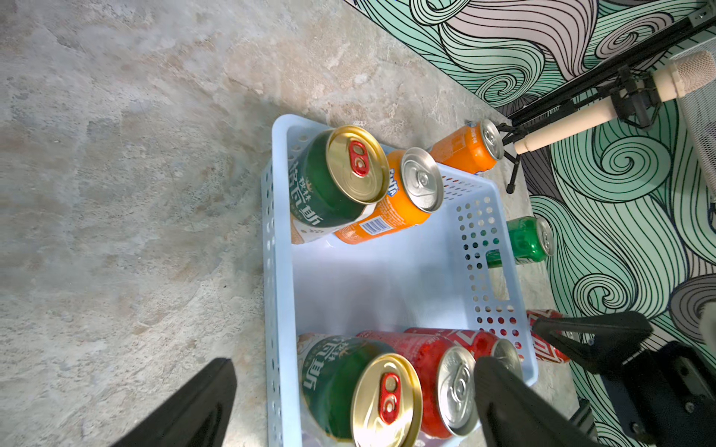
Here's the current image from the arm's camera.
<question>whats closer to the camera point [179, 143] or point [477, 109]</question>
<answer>point [179, 143]</answer>
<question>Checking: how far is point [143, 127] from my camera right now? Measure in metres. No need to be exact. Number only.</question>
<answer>0.20</answer>
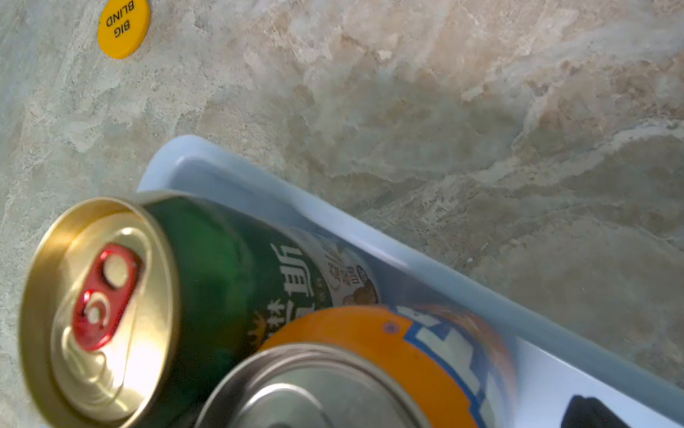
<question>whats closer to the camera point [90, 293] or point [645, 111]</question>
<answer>point [90, 293]</answer>
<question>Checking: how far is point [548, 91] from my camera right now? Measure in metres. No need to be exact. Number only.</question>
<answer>0.17</answer>
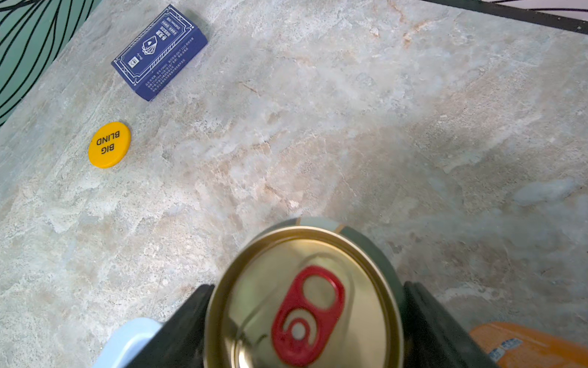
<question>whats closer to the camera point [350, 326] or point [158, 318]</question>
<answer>point [350, 326]</answer>
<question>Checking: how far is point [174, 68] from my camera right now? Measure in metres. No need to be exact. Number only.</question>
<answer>0.29</answer>
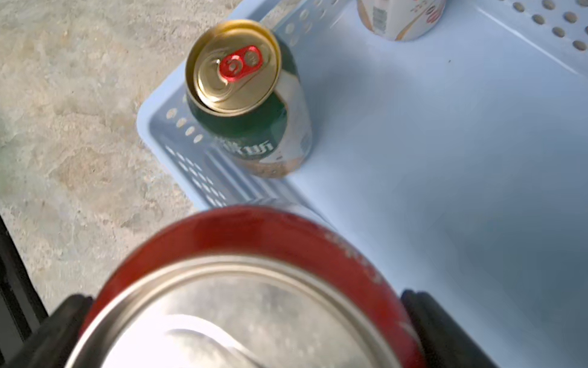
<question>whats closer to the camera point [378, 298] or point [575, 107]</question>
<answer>point [378, 298]</answer>
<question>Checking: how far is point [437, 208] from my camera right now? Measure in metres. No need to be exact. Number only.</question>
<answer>0.30</answer>
